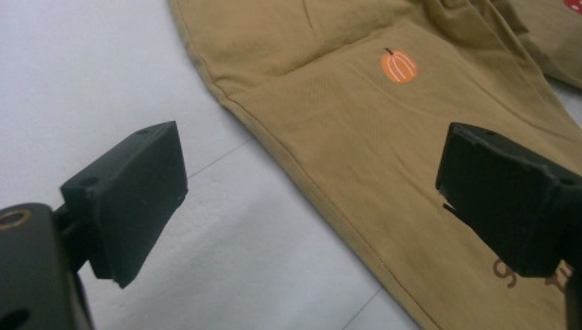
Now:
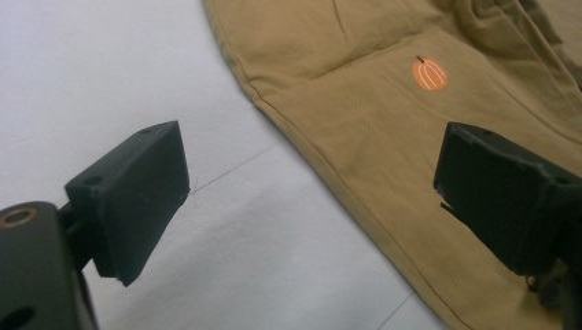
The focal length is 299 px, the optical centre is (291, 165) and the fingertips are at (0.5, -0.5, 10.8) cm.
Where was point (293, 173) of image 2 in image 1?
[259, 173]
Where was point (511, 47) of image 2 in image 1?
[478, 37]
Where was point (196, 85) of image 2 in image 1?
[161, 87]
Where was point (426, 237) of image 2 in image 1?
[393, 231]
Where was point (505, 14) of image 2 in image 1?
[472, 4]
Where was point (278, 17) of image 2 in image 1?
[244, 14]
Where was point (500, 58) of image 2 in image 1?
[468, 48]
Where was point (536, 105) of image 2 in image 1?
[503, 94]
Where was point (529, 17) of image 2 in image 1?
[494, 7]
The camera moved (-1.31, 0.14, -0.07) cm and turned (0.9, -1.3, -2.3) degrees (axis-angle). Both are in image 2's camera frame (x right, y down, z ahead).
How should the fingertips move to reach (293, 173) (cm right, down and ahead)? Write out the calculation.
In image 1: (259, 173)
Lens distortion: small
Corrected for the turn = (259, 173) rotated by (-0.9, 1.3, 2.3) degrees = (265, 177)
Parallax in x = 265 - 293 = -28 px
Pixels from centre = 265 - 291 = -26 px
Depth = (focal length · move right - pixels from centre · move ahead) / parallax = (299 · (-1.31) - (-26) · (-0.07)) / (-28) = (-391.69 - 1.82) / (-28) = -393.51 / (-28) = 14.1 cm
Right of the camera = (x - centre x) · depth / focal length = (293 - 291) · 14.1 / 299 = 0.1 cm
Down from the camera = (y - centre y) · depth / focal length = (173 - 165) · 14.1 / 299 = 0.4 cm
From the fingertips = (right, down, depth) - fingertips = (0.1, 0.4, 14.1) - (0.5, -0.5, 10.8) = (-0.4, 0.9, 3.3) cm
Between the fingers? no
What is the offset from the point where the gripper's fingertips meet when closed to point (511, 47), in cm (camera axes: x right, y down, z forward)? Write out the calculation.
In image 1: (478, 37)
Lens distortion: small
Corrected for the turn = (478, 37) rotated by (-0.9, 1.3, 2.3) degrees = (491, 48)
Parallax in x = 491 - 511 = -20 px
Pixels from centre = 491 - 291 = 200 px
Depth = (focal length · move right - pixels from centre · move ahead) / parallax = (299 · (-1.31) - 200 · (-0.07)) / (-20) = (-391.69 - (-14)) / (-20) = -377.69 / (-20) = 18.9 cm
Right of the camera ≈ 14.1 cm
Down from the camera ≈ -7.5 cm
From the fingertips = (right, down, depth) - fingertips = (14.1, -7.5, 18.9) - (0.5, -0.5, 10.8) = (13.6, -7.0, 8.1) cm
Between the fingers? no
